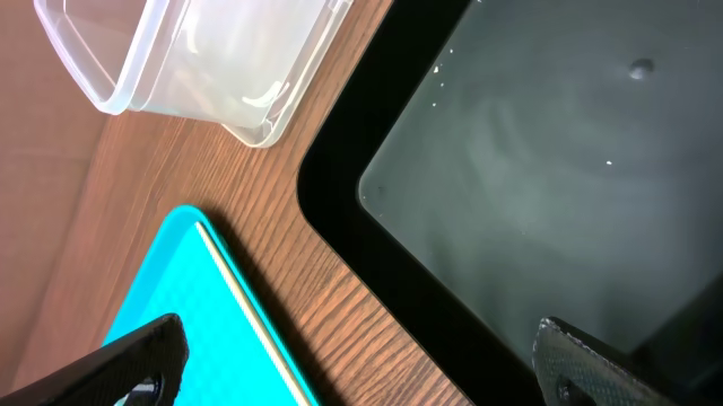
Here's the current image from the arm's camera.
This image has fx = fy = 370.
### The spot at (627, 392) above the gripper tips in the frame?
No.

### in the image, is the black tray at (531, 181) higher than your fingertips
Yes.

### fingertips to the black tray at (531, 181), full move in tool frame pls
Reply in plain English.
Using the gripper's own axes, the move from the fingertips to the black tray at (531, 181) is 3.1 in to the right, 0.4 in up and 3.3 in forward.

